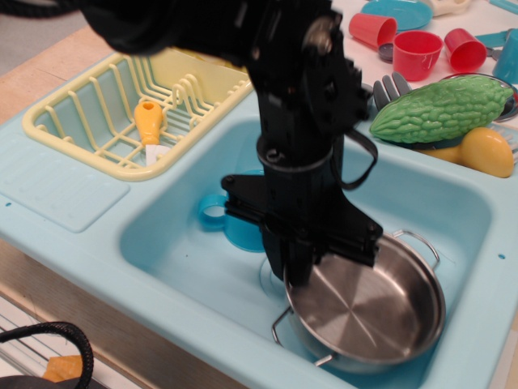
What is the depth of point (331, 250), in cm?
29.5
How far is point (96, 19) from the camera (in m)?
0.150
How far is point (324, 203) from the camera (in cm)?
28.8
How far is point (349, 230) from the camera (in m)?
0.271
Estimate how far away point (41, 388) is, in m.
0.260
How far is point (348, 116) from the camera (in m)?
0.241
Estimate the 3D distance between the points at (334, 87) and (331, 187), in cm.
8.2
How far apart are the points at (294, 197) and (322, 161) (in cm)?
3.1
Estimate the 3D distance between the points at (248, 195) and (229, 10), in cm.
14.5
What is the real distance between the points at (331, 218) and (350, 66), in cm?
8.5
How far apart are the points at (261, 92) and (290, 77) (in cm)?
3.9
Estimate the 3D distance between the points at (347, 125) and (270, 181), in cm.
5.4
